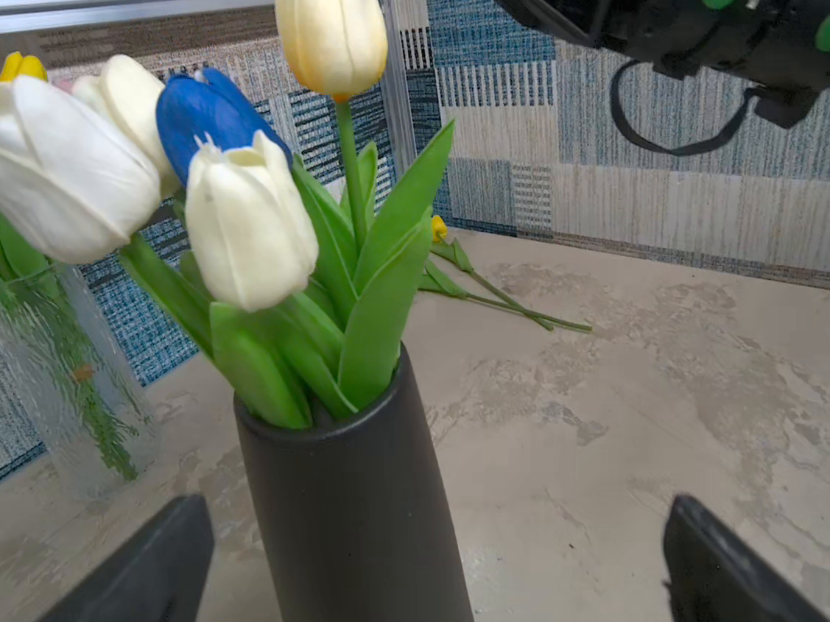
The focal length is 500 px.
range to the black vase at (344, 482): 17.9 cm
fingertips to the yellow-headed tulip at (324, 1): 12.5 cm
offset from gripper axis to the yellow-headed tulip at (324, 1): 2.8 cm left; 8.1 cm up
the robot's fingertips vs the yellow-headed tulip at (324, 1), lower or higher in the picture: lower
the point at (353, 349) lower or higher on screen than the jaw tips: higher
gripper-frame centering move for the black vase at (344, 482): 3.0 cm left; 6.6 cm down
